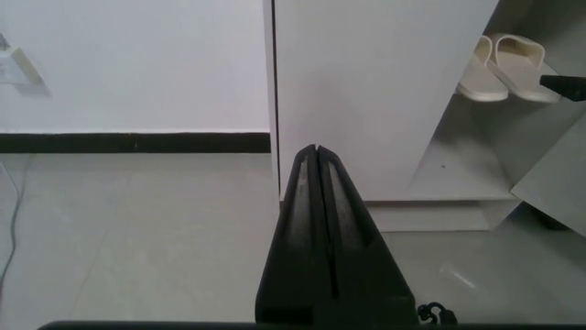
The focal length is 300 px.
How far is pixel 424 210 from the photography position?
1.939 feet

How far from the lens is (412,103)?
33.6cm

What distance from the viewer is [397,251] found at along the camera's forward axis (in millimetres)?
557

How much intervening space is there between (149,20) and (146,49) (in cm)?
5.1

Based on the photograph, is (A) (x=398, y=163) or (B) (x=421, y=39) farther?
(A) (x=398, y=163)

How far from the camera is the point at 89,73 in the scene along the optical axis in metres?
0.539

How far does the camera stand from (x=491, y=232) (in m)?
0.590

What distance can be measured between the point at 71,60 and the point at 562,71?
775mm

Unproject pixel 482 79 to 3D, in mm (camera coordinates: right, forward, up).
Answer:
(248, 374, 115)

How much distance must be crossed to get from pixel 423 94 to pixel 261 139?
1.271 ft

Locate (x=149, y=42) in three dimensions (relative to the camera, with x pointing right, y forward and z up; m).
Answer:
(-0.239, 0.502, 0.215)

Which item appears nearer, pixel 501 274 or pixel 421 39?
pixel 421 39

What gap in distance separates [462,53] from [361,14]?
0.379 feet

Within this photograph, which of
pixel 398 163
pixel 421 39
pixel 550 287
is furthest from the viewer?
pixel 550 287

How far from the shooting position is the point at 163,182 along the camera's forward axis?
24.66 inches

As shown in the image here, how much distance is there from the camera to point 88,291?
496 mm

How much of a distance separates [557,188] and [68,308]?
79.5 centimetres

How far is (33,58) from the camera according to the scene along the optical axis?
51.8 centimetres

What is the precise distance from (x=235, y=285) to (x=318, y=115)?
1.091 feet

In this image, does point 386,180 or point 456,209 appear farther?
point 456,209

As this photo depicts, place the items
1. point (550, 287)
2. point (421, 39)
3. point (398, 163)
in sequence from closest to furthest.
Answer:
point (421, 39)
point (398, 163)
point (550, 287)

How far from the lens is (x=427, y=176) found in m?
0.508

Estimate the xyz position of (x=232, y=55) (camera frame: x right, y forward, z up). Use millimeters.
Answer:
(-101, 520, 200)
